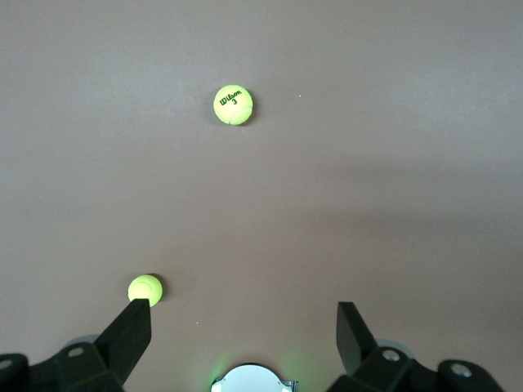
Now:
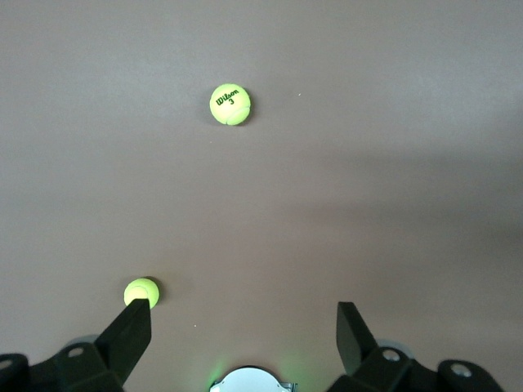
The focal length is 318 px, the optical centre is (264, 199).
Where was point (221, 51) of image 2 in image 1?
[224, 54]
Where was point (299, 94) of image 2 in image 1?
[299, 95]
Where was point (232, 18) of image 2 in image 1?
[235, 22]
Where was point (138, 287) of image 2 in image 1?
[142, 283]
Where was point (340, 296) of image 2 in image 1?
[340, 296]
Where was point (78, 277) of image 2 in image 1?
[84, 273]
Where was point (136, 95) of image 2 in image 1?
[143, 96]
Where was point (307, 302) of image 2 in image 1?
[308, 299]
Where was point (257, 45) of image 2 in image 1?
[259, 48]
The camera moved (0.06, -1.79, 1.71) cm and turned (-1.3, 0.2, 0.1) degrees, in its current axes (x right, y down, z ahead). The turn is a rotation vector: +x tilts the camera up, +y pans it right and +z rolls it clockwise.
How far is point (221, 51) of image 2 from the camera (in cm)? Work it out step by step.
In image 1: (224, 54)
Lens distortion: small
Corrected for the turn = (224, 54) rotated by (1.3, -0.2, -0.1) degrees = (222, 45)
Parallax in y = 45 - 51 = -6 px, too small to triangulate
Depth: about 55.4 cm
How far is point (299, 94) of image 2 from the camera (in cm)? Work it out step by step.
In image 1: (299, 95)
Lens distortion: small
Corrected for the turn = (299, 95) rotated by (1.3, -0.2, -0.1) degrees = (298, 87)
Parallax in y = 87 - 94 = -7 px, too small to triangulate
Depth: about 56.8 cm
